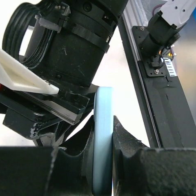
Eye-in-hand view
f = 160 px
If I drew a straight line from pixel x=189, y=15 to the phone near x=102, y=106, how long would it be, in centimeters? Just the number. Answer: 37.1
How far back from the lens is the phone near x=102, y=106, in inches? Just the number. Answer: 4.1
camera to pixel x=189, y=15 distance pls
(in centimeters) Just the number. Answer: 34.9
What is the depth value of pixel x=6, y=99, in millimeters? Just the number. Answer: 91
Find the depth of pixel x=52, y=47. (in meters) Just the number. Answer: 0.110
